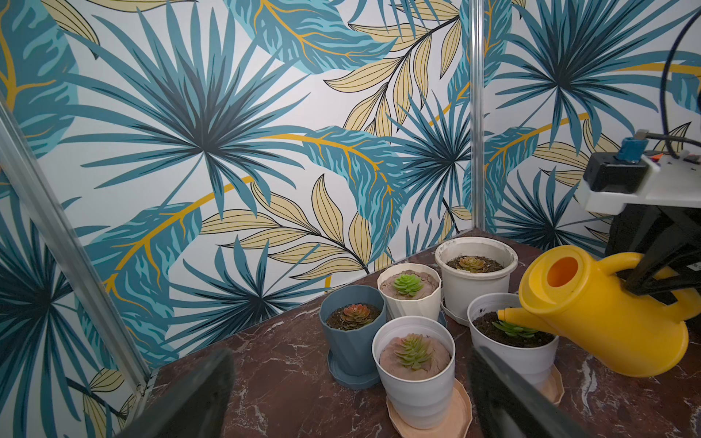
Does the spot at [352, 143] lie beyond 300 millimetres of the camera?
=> yes
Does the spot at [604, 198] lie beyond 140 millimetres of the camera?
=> yes
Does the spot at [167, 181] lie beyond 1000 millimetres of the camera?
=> no
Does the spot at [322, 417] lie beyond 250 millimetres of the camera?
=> yes
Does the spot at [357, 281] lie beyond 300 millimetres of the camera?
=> yes
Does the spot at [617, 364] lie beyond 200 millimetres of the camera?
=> yes
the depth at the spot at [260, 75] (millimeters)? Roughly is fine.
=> 612 millimetres
